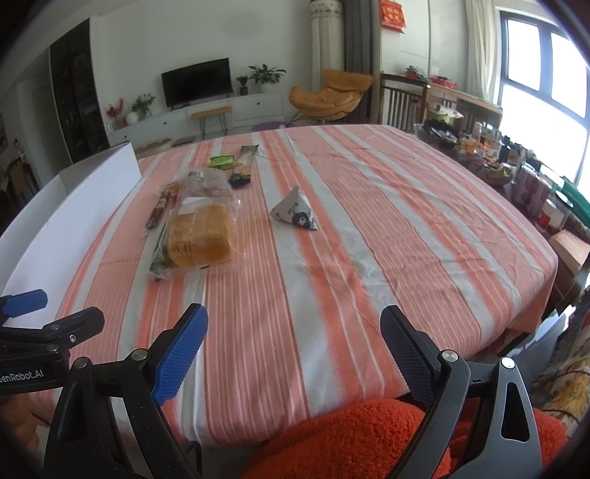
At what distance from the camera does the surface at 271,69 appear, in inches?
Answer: ~93.3 inches.
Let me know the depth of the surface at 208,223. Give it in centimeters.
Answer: ~24.0 centimeters.
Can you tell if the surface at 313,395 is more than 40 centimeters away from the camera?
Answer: No.
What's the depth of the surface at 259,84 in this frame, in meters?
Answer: ~2.437 meters.
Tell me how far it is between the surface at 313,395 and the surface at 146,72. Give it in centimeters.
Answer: ~344.9 centimeters.
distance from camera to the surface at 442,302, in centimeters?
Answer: ~20.9 centimeters.
